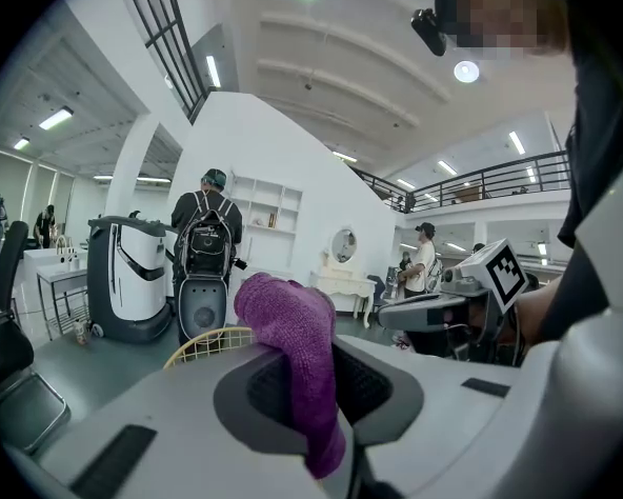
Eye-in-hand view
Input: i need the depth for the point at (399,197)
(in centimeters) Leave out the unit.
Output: 478.9
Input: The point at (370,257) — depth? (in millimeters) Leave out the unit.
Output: 2772
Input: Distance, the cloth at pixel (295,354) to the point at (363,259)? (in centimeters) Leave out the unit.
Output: 281.6
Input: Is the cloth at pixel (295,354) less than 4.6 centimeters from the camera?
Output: no
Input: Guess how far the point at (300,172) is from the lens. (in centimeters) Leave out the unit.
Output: 238.1
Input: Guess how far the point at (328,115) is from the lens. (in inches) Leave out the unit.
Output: 189.1
